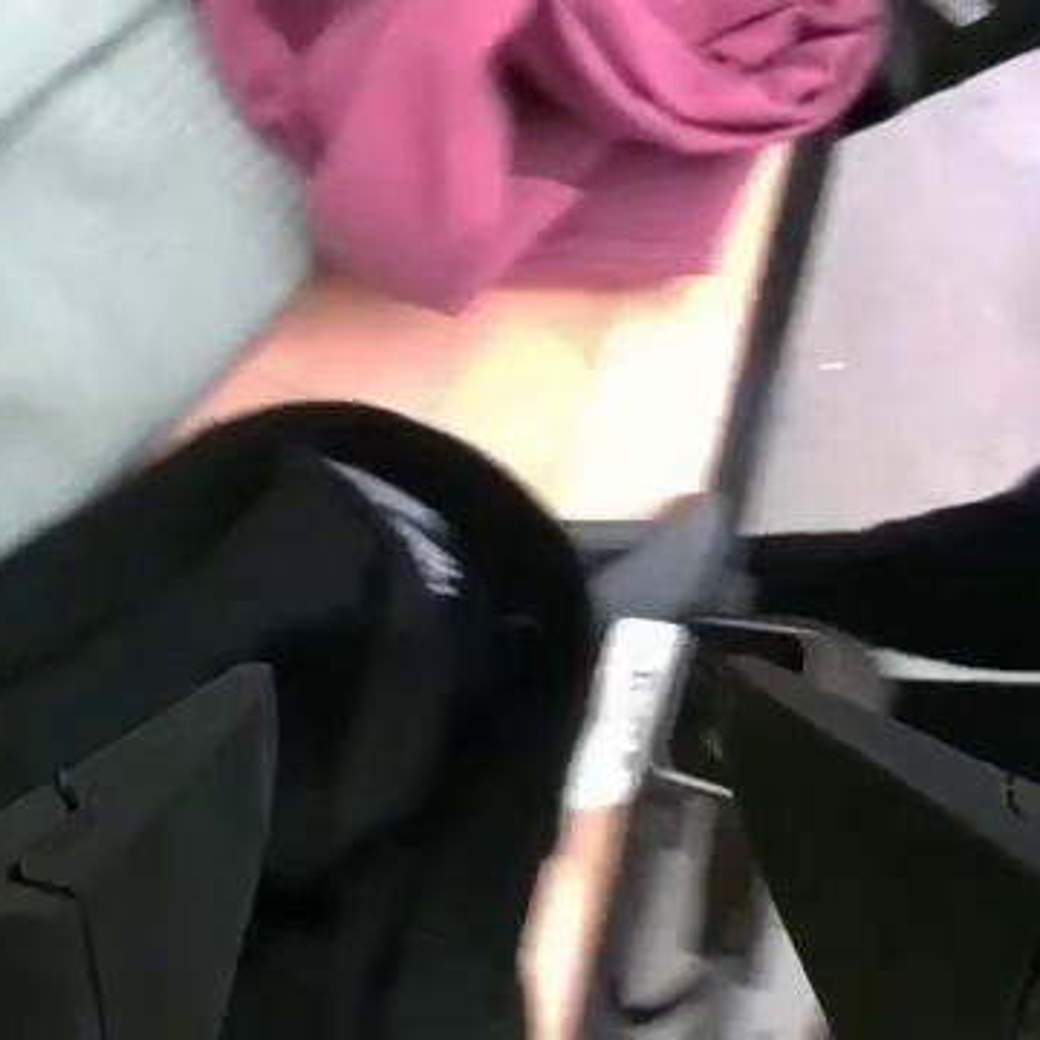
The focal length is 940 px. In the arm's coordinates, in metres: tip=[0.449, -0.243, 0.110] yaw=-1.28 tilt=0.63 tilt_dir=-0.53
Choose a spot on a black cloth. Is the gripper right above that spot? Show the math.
Black cloth: pixel (325, 547)
Going straight down, the gripper lands at: (313, 661)
Gap right in the image ≈ 0.002 m
Gap up in the image ≈ 0.019 m
Image right, in the arm's axes = (cos(yaw), sin(yaw)) = (cos(-1.28), sin(-1.28)) = (0.287, -0.958)
Image up, in the arm's axes = (-sin(yaw), cos(yaw)) = (0.958, 0.287)
Move = gap right × image right + gap up × image up = 0.002 × (0.287, -0.958) + 0.019 × (0.958, 0.287) = (0.019, 0.004) m
Goal = tip + move = (0.449, -0.243) + (0.019, 0.004) = (0.468, -0.239) m
Length of the move = √(0.019² + 0.004²) = 0.019 m
Lined up (within 0.02 m)? 0.019 < 0.02, so yes
